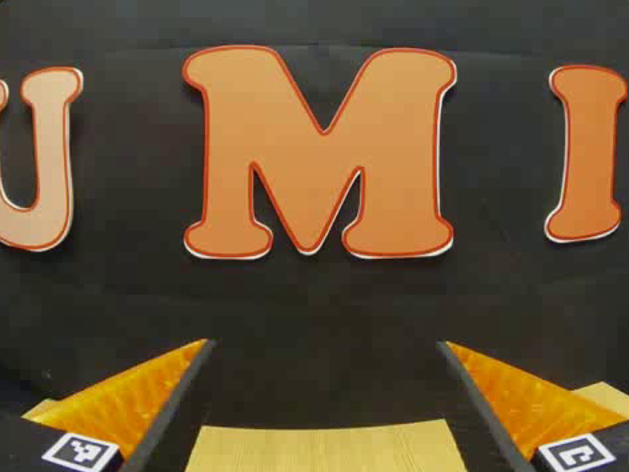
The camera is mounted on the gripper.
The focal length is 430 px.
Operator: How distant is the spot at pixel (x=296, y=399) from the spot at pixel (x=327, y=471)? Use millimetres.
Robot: 69 mm
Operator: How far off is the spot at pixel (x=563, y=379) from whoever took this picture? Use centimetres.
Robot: 28.2 cm
